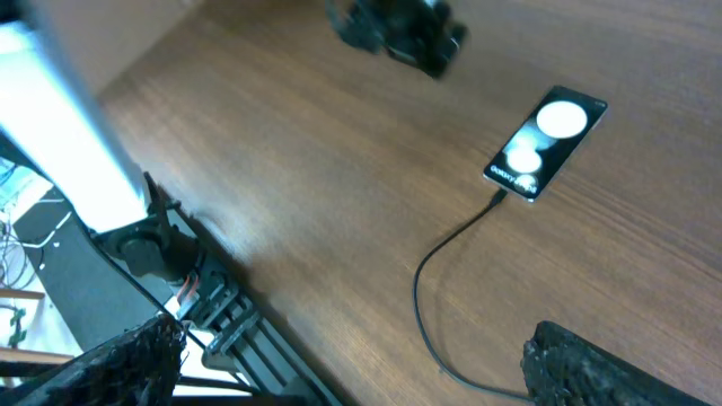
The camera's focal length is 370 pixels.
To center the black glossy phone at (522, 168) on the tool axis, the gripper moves 198mm to the right and 76mm down.
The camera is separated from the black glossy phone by 444mm.
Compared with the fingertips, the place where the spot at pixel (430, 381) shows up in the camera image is lower.
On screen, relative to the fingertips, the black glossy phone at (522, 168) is higher.
